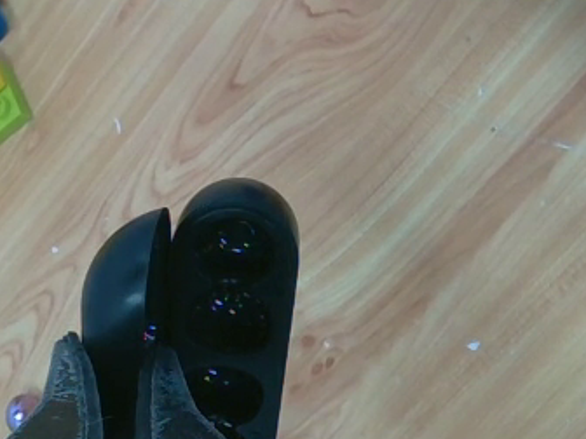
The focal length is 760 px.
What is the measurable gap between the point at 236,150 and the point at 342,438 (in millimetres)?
121

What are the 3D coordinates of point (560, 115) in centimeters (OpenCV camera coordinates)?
(8.7, -3.4, 27.8)

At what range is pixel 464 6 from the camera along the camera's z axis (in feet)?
0.962

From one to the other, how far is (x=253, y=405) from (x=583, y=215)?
16.4 cm

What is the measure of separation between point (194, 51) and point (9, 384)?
17.5 cm

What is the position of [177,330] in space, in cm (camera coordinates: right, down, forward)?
(-2.2, 2.1, 14.0)

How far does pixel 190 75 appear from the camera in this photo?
1.072 feet

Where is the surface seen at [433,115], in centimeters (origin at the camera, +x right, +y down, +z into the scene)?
(4.8, -3.7, 29.1)

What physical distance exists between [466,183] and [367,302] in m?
0.054

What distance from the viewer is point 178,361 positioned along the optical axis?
5.48 inches

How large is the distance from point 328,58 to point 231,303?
0.185m

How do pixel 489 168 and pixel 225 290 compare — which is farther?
pixel 489 168

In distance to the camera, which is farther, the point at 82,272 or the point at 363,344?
the point at 82,272

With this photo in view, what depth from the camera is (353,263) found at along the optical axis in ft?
0.959

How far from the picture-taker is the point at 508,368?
27.0 centimetres

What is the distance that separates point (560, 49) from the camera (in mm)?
281

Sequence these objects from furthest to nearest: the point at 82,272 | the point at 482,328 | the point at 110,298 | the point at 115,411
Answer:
the point at 82,272 → the point at 482,328 → the point at 110,298 → the point at 115,411

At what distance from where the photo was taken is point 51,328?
333 mm

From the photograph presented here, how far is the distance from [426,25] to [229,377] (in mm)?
194

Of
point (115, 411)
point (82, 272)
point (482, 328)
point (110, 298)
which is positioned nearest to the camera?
point (115, 411)

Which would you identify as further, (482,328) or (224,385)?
(482,328)

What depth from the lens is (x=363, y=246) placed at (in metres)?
0.292

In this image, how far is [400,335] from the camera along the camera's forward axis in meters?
0.283
